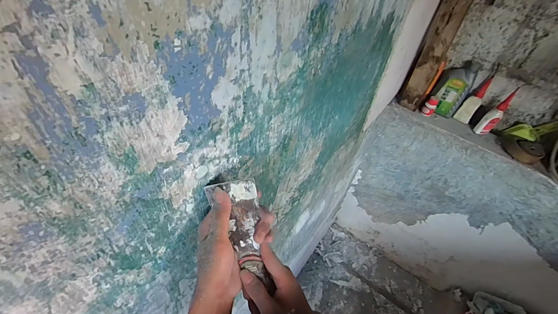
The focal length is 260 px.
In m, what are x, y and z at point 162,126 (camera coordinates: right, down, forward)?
(-0.095, -0.025, 0.217)

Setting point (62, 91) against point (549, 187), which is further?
point (549, 187)

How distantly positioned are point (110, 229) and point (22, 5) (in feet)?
0.552

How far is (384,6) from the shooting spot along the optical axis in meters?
0.495

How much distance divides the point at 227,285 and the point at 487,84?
1.102m

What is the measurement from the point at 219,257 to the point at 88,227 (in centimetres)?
12.8

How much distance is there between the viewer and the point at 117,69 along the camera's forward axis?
0.167 meters

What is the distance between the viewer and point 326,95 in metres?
0.473

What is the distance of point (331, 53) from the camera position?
0.409m

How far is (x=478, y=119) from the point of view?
0.996 meters

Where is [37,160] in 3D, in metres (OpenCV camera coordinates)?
(-0.141, 0.002, 0.155)

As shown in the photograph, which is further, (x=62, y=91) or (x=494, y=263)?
(x=494, y=263)

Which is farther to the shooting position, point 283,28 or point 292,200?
point 292,200

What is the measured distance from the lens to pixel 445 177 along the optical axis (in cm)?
106.9

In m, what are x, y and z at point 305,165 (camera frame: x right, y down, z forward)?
(0.059, 0.018, 0.583)

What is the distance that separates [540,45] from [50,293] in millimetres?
1227

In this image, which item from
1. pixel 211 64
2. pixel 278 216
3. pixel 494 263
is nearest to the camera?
pixel 211 64

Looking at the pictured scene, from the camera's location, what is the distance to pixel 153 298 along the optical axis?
33.7 cm

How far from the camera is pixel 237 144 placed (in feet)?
1.049

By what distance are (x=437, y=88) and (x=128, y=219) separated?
1114 mm

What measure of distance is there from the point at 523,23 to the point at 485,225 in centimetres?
72.9

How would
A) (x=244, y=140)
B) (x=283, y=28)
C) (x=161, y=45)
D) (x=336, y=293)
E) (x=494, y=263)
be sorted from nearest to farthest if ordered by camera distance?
(x=161, y=45)
(x=283, y=28)
(x=244, y=140)
(x=494, y=263)
(x=336, y=293)

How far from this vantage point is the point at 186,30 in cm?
19.3
